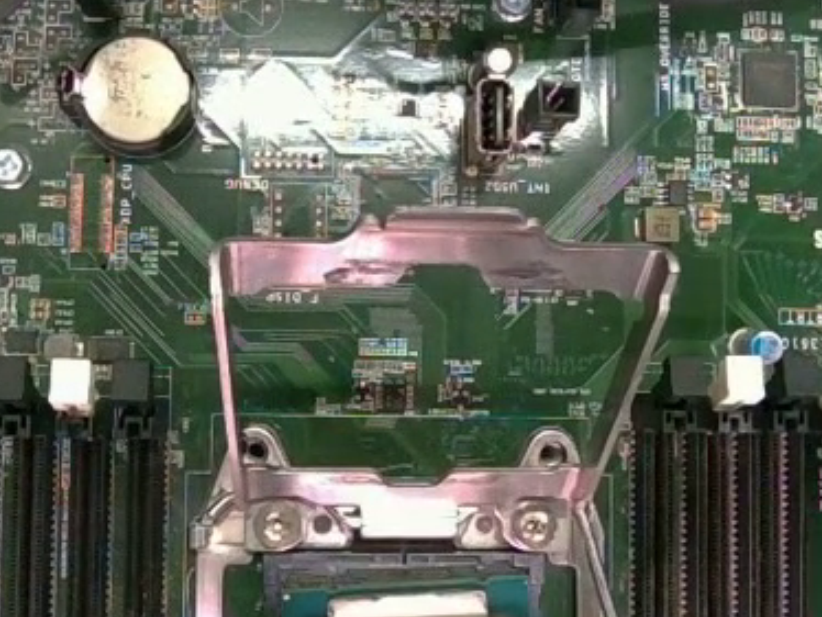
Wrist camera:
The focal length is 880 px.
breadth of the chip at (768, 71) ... 1 cm
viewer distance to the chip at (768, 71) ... 17 cm
